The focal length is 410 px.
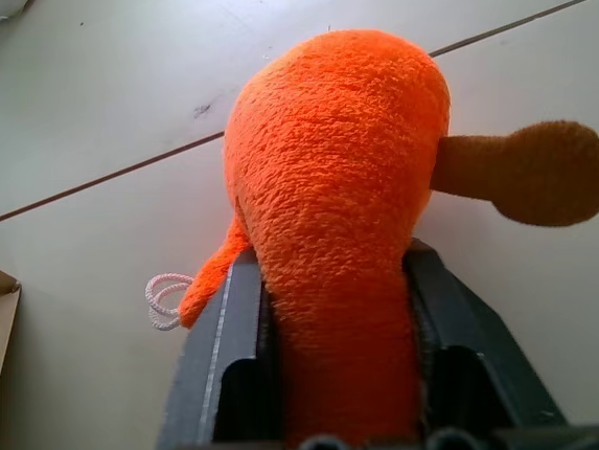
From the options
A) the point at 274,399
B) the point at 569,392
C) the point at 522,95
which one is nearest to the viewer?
the point at 274,399

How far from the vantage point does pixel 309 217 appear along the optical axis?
7.2 centimetres

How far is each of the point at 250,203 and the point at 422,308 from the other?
0.038 m

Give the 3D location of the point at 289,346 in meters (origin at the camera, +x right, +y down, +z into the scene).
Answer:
(-0.002, 0.020, 0.069)

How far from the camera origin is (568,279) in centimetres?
10.1

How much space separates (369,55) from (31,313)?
0.428 ft

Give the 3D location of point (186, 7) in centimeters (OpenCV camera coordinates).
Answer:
(-5.7, -10.9, 20.2)

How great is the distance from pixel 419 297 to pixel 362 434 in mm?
24

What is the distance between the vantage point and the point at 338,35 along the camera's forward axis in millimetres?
96

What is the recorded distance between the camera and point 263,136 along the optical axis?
0.086 m

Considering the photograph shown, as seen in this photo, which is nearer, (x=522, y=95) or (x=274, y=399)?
(x=274, y=399)

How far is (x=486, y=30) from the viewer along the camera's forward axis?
149 mm

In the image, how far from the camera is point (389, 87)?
8.6cm

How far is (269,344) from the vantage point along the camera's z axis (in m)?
0.066

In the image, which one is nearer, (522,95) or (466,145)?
(466,145)

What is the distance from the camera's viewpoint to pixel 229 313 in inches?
2.72

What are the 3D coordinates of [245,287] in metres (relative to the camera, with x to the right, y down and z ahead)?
(-0.010, 0.011, 0.075)

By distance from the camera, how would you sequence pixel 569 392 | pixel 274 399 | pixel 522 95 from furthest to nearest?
1. pixel 522 95
2. pixel 569 392
3. pixel 274 399

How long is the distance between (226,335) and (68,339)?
8.5 centimetres

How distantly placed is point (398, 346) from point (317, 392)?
0.015m

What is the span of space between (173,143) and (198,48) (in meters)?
0.055

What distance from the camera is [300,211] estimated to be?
73 mm

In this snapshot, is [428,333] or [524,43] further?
[524,43]
